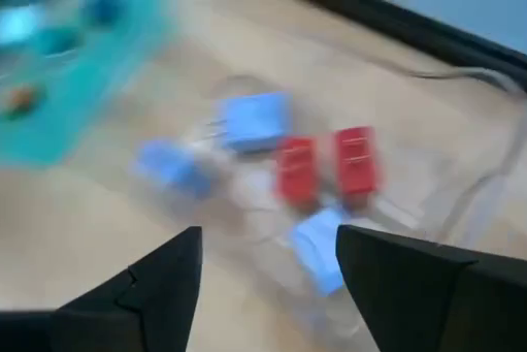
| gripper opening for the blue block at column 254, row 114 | 2.3 inches |
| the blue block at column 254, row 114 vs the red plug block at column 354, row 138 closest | the red plug block |
